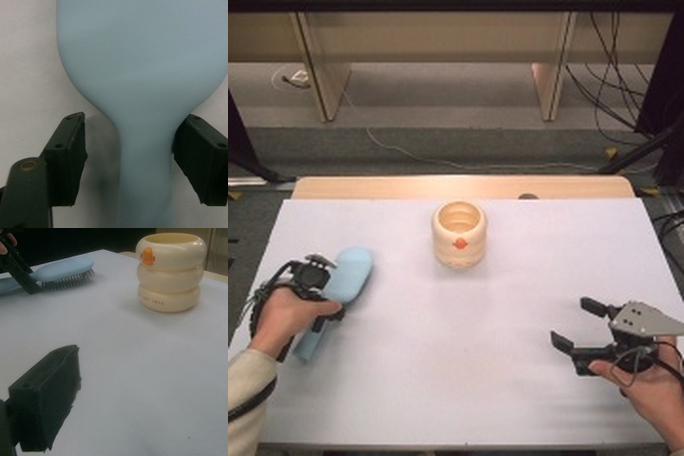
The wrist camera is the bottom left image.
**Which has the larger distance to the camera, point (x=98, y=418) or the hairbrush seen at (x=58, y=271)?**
The hairbrush seen at (x=58, y=271) is the farther one.

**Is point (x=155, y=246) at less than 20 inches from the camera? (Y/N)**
Y

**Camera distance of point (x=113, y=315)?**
The depth is 32.9 centimetres.

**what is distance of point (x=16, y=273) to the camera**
The depth is 38.5 centimetres.

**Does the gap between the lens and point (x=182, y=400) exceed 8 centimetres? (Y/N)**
Y

